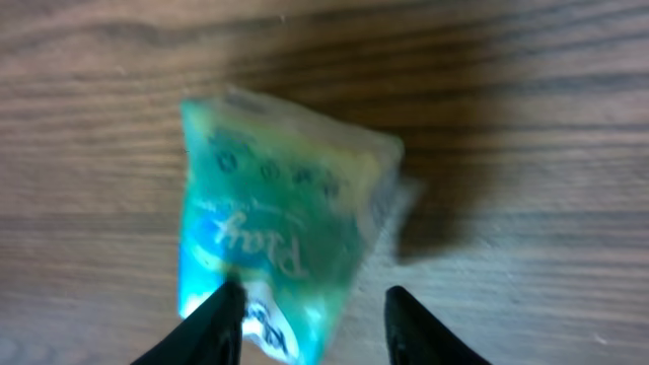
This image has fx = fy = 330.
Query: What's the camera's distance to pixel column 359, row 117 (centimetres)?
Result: 9.1
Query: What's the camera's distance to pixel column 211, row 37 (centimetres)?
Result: 9.4
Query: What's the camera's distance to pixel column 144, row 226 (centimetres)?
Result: 13.3
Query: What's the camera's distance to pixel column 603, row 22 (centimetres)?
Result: 6.9
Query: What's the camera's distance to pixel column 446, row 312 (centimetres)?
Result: 11.0
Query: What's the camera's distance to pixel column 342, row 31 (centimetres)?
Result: 8.4
